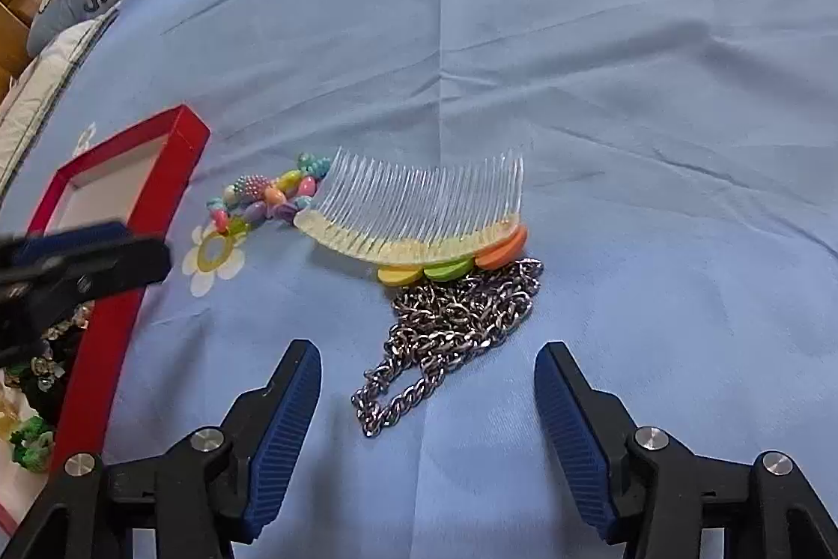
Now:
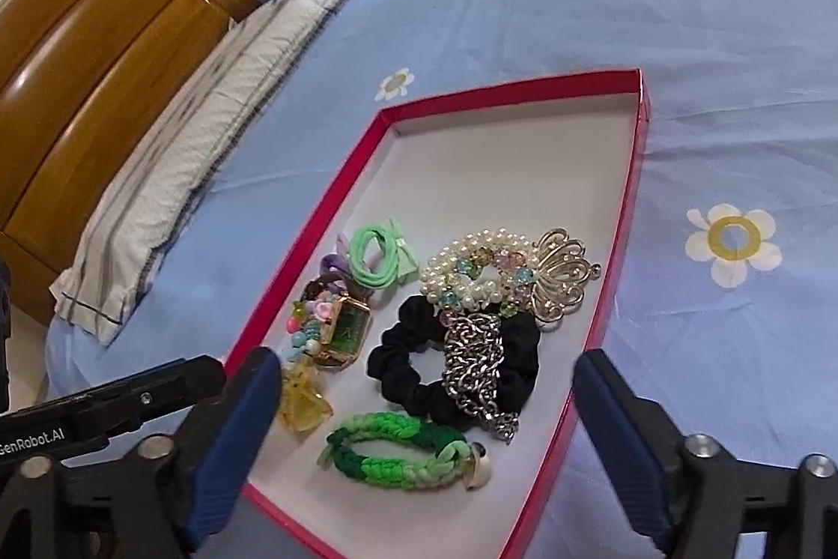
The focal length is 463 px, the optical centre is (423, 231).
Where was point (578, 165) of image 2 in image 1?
hidden
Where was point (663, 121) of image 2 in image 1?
[214, 144]
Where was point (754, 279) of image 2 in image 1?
[217, 286]
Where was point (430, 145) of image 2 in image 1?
[86, 196]
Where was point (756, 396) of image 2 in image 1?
[201, 393]
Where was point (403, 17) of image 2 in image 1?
[111, 68]
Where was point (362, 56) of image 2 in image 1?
[78, 112]
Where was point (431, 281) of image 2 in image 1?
hidden
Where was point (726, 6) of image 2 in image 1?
[311, 8]
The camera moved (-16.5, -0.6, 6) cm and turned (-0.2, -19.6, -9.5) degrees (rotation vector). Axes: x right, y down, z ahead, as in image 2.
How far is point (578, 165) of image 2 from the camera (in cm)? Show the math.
Same point in image 1: hidden, so can't triangulate
Depth ≈ 25.1 cm
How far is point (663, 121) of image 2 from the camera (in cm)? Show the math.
Same point in image 1: (214, 144)
Lens distortion: too large to triangulate
Depth ≈ 23.5 cm
